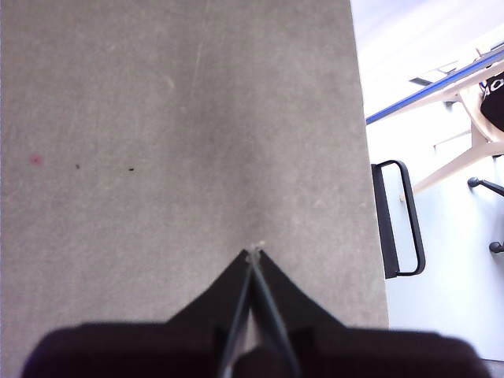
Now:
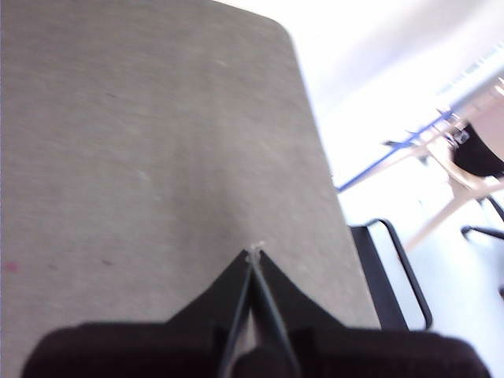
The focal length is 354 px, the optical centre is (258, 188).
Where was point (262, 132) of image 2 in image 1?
[298, 51]
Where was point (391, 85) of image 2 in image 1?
[440, 16]
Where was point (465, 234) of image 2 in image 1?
[471, 187]
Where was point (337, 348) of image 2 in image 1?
on the gripper
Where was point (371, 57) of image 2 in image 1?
out of view
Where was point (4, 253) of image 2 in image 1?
[25, 145]
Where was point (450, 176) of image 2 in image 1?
[474, 125]
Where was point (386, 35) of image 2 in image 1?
out of view
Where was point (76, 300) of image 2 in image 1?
[98, 201]
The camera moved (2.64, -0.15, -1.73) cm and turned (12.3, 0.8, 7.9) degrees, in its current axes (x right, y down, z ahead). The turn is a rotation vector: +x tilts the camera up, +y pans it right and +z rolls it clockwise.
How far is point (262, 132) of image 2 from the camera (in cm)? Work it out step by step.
In image 1: (298, 51)
Lens distortion: small
Corrected for the turn = (298, 51) rotated by (-12.3, -0.8, -7.9) degrees = (278, 129)
Parallax in x = 278 - 262 = 16 px
Pixels from centre = 278 - 258 = 20 px
Depth = (focal length * move right - pixels from centre * move ahead) / parallax = (354 * 2.64 - 20 * (-1.73)) / 16 = (934.56 - (-34.6)) / 16 = 969.16 / 16 = 60.6 cm
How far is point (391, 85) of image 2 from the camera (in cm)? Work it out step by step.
In image 1: (440, 16)
Lens distortion: small
Corrected for the turn = (440, 16) rotated by (-12.3, -0.8, -7.9) degrees = (401, 82)
Parallax in x = 401 - 391 = 10 px
Pixels from centre = 401 - 258 = 143 px
Depth = (focal length * move right - pixels from centre * move ahead) / parallax = (354 * 2.64 - 143 * (-1.73)) / 10 = (934.56 - (-247.39)) / 10 = 1181.95 / 10 = 118.2 cm
